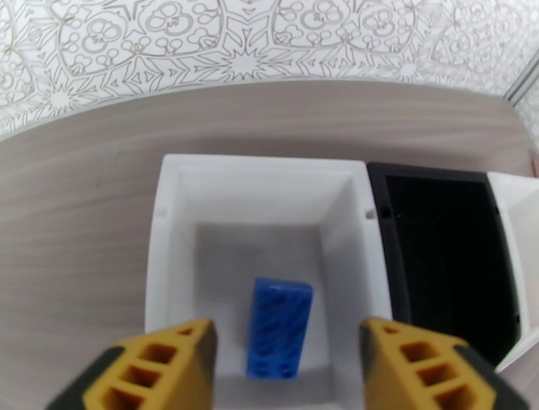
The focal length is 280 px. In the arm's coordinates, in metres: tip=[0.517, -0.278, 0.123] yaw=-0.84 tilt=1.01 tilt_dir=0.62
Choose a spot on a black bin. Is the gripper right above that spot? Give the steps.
Black bin: pixel (445, 256)
Spot straight below the gripper: (267, 336)
Error right in the picture ≈ 0.166 m
Error up in the picture ≈ 0.059 m
Picture right, in the arm's axes = (cos(yaw), sin(yaw)) = (cos(-0.84), sin(-0.84)) = (0.667, -0.745)
Picture up, in the arm's axes = (-sin(yaw), cos(yaw)) = (0.745, 0.667)
Move = error right * picture right + error up * picture up = 0.166 * (0.667, -0.745) + 0.059 * (0.745, 0.667) = (0.155, -0.084) m
Target = tip + move = (0.517, -0.278) + (0.155, -0.084) = (0.672, -0.362) m
Distance to move = sqrt(0.155^2 + (-0.084)^2) = 0.176 m
Lined up (within 0.02 m)? 0.176 >= 0.02, so no
